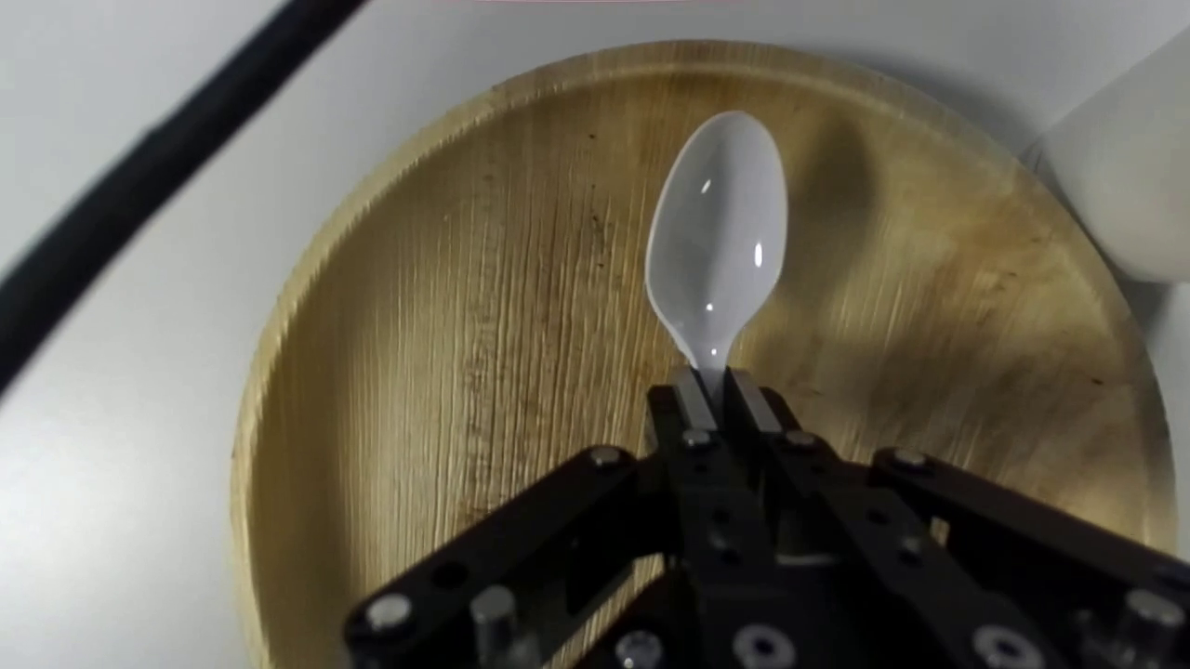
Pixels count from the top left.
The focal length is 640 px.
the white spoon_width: 4 centimeters.
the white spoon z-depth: 17 centimeters.
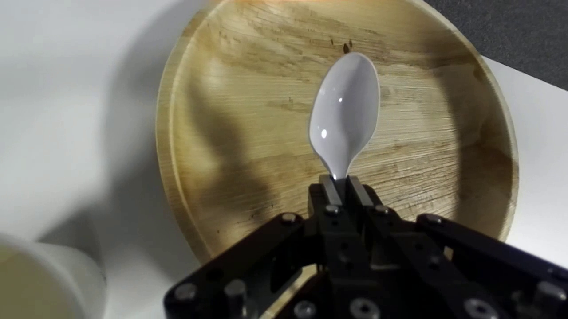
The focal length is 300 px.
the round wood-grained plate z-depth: 24 centimeters.
